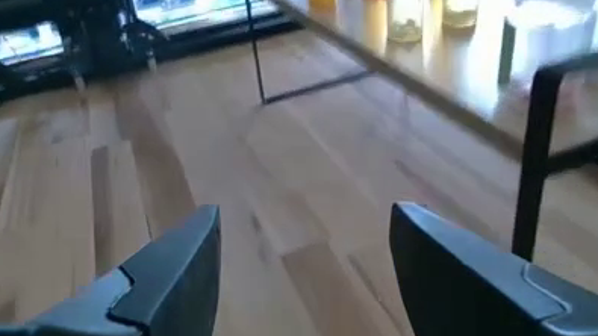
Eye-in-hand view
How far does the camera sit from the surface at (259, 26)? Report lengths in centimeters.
Maybe 76.8 cm.
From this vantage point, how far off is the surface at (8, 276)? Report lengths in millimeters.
Close to 369 mm.
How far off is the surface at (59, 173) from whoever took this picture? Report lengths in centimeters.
Around 48.7 cm.
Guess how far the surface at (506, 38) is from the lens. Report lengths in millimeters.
I'd estimate 204 mm.
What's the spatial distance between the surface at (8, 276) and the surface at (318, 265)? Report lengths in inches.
About 9.5 in, straight-line.
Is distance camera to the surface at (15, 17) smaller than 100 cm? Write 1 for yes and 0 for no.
1
